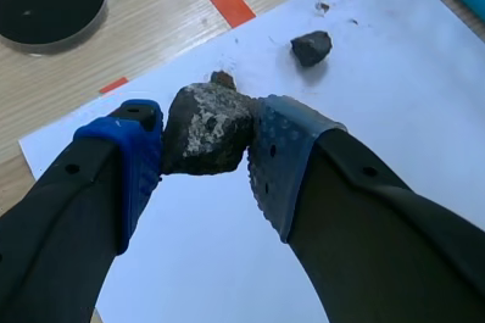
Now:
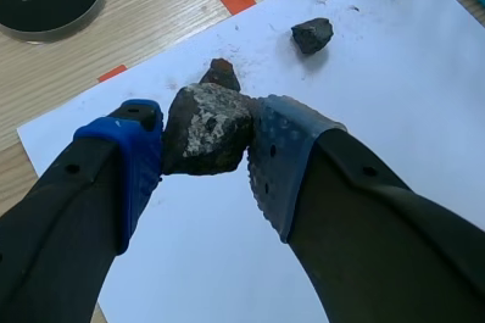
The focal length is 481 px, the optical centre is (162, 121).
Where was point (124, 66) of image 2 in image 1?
[126, 78]
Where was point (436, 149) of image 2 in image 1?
[436, 160]
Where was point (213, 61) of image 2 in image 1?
[214, 74]
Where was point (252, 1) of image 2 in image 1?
[252, 14]
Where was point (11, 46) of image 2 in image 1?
[13, 59]
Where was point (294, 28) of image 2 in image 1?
[293, 41]
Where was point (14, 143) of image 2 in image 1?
[15, 155]
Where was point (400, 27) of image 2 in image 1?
[398, 40]
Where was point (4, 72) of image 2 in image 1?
[6, 84]
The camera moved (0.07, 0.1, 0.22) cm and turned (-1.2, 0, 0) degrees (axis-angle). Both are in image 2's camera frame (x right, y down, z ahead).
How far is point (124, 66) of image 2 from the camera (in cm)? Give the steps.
In image 1: (126, 78)
Lens distortion: small
Without the rotation = (126, 78) rotated by (1.2, 0, 0) degrees = (126, 68)
Disparity in x = 126 − 124 = 2 px, too small to triangulate
Depth by eye ≈ 31.2 cm
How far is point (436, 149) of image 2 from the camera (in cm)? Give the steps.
In image 1: (436, 160)
Lens distortion: small
Without the rotation = (436, 160) rotated by (1.2, 0, 0) degrees = (436, 150)
Disparity in y = 150 − 149 = 1 px, too small to triangulate
Depth by eye ≈ 27.8 cm
